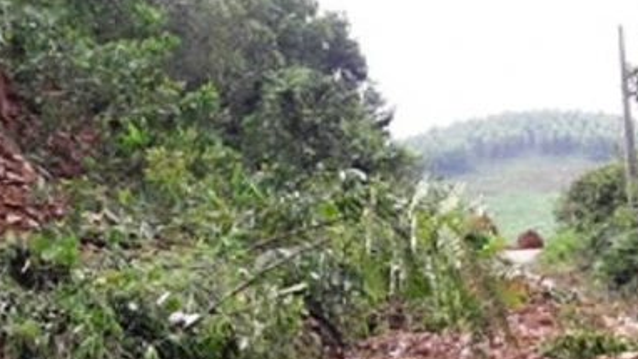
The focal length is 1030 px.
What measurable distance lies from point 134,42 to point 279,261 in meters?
8.10

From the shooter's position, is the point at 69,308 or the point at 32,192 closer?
the point at 69,308

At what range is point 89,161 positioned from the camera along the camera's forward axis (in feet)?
35.6

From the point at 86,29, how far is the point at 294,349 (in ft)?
27.7

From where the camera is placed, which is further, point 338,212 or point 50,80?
point 50,80

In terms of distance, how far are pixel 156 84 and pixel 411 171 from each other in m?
9.41

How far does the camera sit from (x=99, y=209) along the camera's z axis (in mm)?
9088

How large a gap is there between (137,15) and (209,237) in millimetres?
7586

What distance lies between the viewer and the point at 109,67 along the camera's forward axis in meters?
12.3

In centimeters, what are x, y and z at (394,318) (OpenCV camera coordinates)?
(64, 119, 877)

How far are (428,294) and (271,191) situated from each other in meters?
5.64

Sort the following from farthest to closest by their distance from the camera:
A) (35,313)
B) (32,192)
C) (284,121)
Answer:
1. (284,121)
2. (32,192)
3. (35,313)

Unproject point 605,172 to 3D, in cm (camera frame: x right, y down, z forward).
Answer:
(705, -14, 2593)

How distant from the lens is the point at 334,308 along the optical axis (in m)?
7.89

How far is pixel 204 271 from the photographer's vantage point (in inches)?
275

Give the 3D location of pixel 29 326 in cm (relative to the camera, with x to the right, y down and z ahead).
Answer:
(-159, 81, 555)

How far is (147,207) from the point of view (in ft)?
33.4

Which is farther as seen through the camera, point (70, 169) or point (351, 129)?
point (351, 129)

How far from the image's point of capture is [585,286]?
52.3ft

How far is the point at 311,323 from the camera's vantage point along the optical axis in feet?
25.0

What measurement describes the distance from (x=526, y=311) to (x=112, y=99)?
17.8 feet

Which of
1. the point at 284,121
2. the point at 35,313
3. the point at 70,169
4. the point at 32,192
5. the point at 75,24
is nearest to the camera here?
the point at 35,313

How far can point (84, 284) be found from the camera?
20.6 ft
